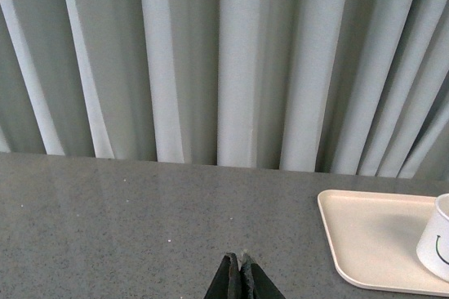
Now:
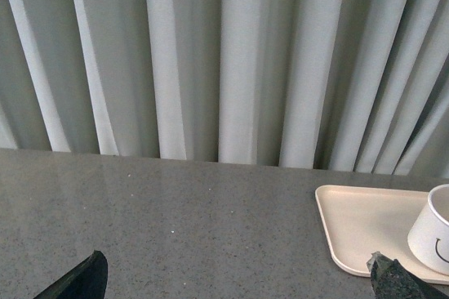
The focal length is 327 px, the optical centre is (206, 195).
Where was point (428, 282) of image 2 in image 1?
[439, 295]
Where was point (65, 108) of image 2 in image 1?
[59, 110]
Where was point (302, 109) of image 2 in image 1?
[303, 111]
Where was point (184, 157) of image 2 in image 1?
[182, 159]
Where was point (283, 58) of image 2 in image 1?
[284, 57]
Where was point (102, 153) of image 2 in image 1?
[97, 156]
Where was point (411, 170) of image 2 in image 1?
[416, 173]
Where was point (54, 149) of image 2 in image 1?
[48, 152]
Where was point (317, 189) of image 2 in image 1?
[319, 194]
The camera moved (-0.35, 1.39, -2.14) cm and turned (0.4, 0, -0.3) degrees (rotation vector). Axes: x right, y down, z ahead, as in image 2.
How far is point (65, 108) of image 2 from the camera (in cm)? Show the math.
In image 1: (59, 110)
Lens distortion: small
Without the rotation = (59, 110) rotated by (-0.4, 0, 0.3) degrees = (60, 112)
Shift in x = 60 - 65 = -5 px, too small to triangulate
Estimated depth: about 68.9 cm
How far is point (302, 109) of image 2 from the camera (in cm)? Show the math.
In image 1: (303, 111)
Lens distortion: small
Without the rotation = (303, 111) rotated by (-0.4, 0, 0.3) degrees = (303, 114)
Shift in y = 114 - 109 = 5 px, too small to triangulate
Estimated depth: about 61.9 cm
